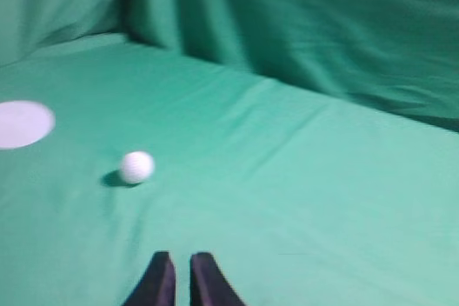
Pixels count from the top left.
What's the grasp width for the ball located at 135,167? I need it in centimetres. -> about 4.4 centimetres
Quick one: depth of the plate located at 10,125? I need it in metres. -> about 0.674 metres
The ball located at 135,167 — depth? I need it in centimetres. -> about 53.6 centimetres
